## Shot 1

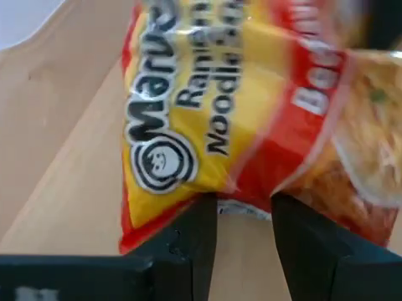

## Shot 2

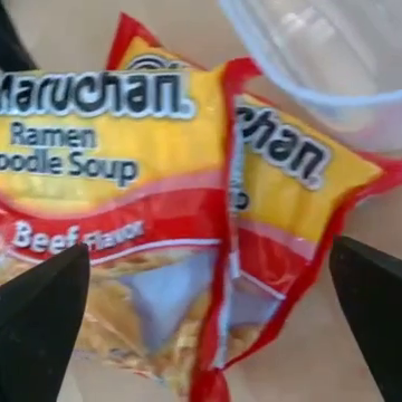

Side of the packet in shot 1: right.
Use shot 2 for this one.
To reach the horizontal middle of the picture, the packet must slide right.
